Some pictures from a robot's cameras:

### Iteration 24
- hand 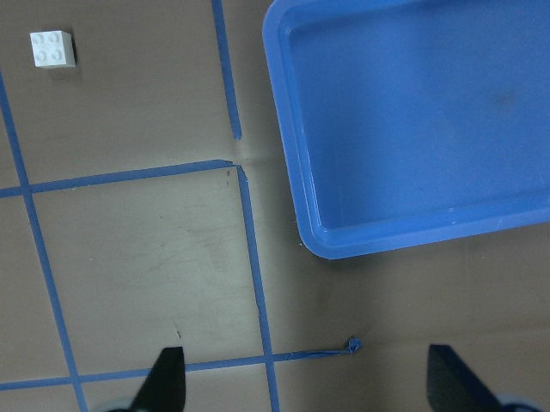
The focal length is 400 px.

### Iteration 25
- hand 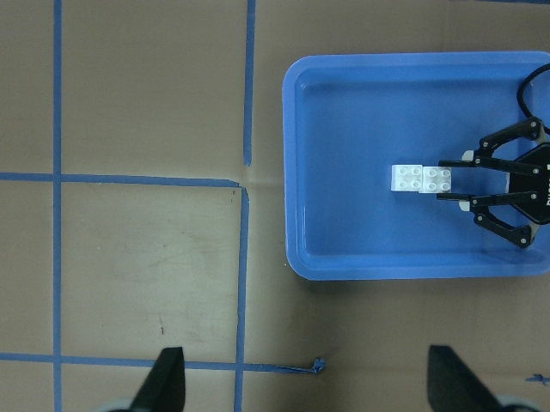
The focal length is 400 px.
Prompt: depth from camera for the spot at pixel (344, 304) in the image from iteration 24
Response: 464 millimeters

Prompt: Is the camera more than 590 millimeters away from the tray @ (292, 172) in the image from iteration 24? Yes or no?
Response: no

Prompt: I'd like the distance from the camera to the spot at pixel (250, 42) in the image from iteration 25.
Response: 490 millimeters

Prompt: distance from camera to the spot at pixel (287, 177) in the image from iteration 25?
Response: 468 millimeters

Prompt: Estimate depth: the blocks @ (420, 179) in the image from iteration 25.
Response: 481 millimeters

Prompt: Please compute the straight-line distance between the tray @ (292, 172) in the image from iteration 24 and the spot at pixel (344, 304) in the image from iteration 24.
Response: 175 millimeters

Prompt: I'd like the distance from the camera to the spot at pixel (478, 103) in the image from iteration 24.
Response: 414 millimeters

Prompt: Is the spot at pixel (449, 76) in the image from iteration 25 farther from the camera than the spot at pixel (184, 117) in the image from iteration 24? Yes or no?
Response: yes

